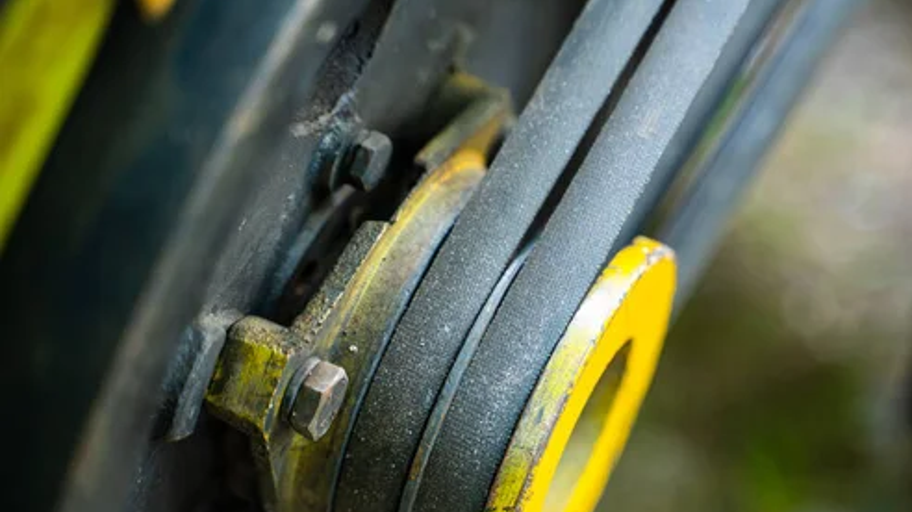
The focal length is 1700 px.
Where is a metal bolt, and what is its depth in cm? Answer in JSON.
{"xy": [316, 397], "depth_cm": 43.3}
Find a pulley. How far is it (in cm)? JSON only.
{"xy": [343, 368], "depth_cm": 46.1}
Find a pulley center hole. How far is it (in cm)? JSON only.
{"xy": [584, 438], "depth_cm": 58.3}
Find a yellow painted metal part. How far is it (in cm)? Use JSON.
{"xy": [553, 423], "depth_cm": 43.8}
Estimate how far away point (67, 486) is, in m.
0.35
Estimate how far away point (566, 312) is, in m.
0.45
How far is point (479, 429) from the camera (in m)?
0.45
